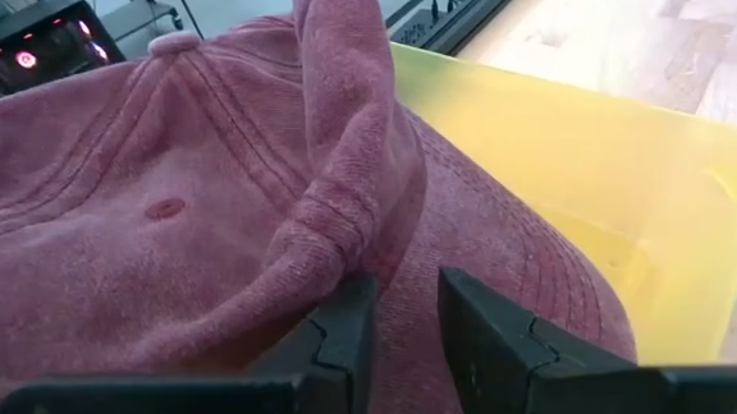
> When you look at this photo, can you tell me which of the two, the yellow bin at (617,202) or the point at (605,28), is positioned farther away from the camera that took it?
point at (605,28)
> The point at (221,398) further away than the point at (188,161)? (yes/no)
No.
> Less than 7in from the camera: is that where the point at (340,162) is? (yes/no)
Yes.
> Which one is farther, camera-wise: the point at (205,105) or the point at (468,317)?
point at (205,105)
> How far does the camera sit from the point at (721,99)? Answer in inches. Leave out the unit.
7.4
> What is the Euclidean distance between the point at (205,105) and the yellow bin at (617,202)? Answer in inches. Leave out the unit.
6.4
